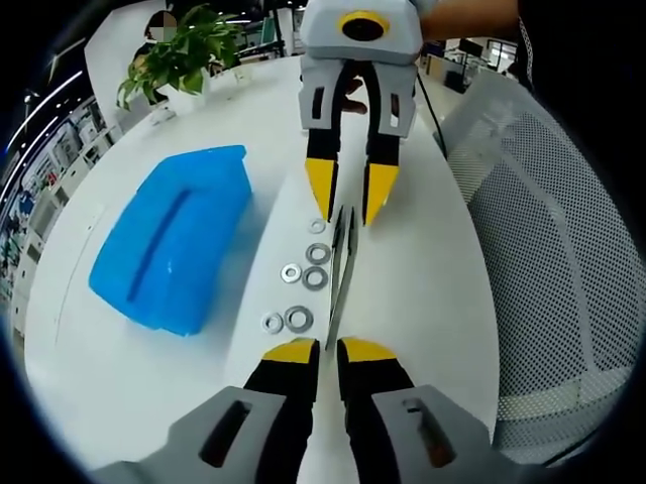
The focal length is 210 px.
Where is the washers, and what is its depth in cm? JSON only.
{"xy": [315, 277], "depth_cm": 15.4}
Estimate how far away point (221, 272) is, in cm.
15.8
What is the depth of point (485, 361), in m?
0.108
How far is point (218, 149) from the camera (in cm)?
17.2
